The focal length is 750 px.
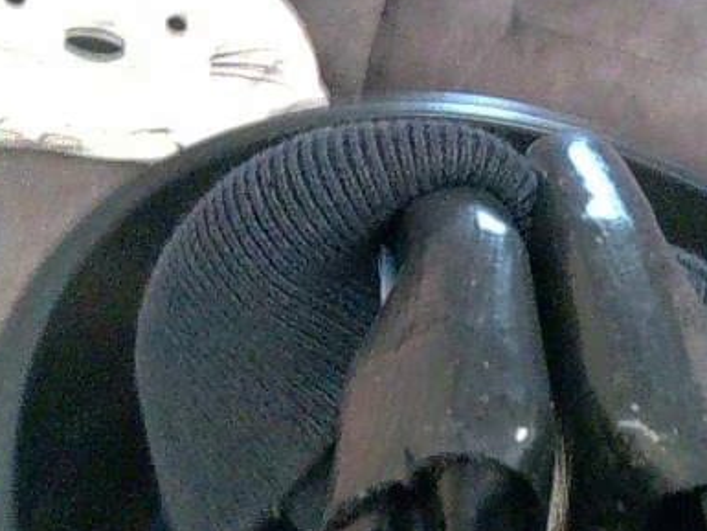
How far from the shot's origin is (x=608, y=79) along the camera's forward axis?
796mm

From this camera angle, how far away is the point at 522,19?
2.650 feet

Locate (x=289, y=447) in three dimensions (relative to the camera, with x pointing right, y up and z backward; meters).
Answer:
(-0.007, -0.021, -0.090)

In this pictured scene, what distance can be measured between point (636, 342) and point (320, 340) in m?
0.04

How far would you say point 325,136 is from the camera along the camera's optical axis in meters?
0.08

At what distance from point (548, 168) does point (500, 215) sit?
0.01 metres

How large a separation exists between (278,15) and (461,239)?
0.60 m

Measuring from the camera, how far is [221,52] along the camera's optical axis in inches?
23.18

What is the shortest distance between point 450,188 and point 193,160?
0.15 meters

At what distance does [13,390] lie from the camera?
159mm

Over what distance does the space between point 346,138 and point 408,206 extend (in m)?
0.01

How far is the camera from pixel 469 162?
83 mm

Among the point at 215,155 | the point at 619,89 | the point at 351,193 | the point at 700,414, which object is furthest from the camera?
the point at 619,89

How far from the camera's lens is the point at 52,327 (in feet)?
0.58

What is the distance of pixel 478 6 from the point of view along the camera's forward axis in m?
0.82

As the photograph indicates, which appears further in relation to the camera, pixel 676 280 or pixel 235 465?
pixel 235 465

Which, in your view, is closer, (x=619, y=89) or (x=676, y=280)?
(x=676, y=280)

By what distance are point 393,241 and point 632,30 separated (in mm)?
800

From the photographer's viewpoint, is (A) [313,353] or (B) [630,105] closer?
(A) [313,353]

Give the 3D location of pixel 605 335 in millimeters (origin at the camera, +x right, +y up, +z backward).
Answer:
(21, -6, -61)

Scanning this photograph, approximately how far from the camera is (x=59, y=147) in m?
0.60

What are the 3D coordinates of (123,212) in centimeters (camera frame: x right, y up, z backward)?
(-6.3, 1.5, -21.1)

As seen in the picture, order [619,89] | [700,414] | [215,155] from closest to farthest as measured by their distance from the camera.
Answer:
[700,414] < [215,155] < [619,89]
